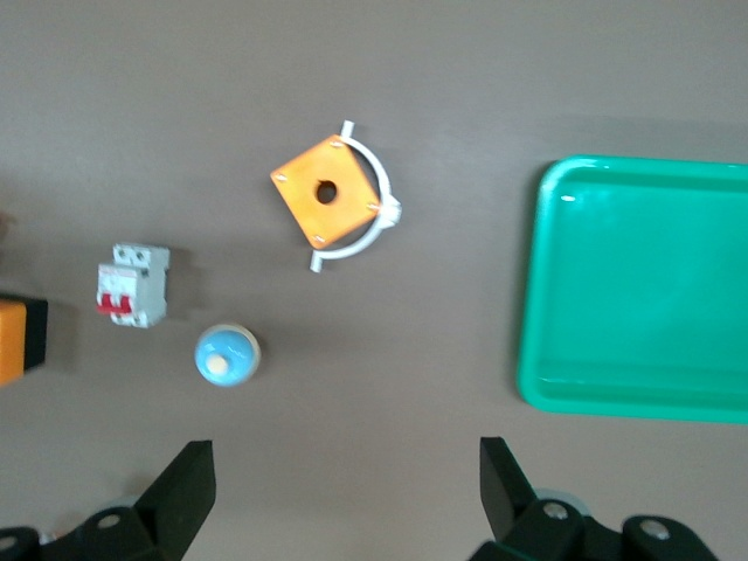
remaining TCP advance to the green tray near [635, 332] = 31.7 cm
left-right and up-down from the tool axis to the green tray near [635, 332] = right: 29.3 cm, down: 3.2 cm
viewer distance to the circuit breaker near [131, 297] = 42.2 cm
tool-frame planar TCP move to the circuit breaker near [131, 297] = left: 21.7 cm, up: 1.5 cm
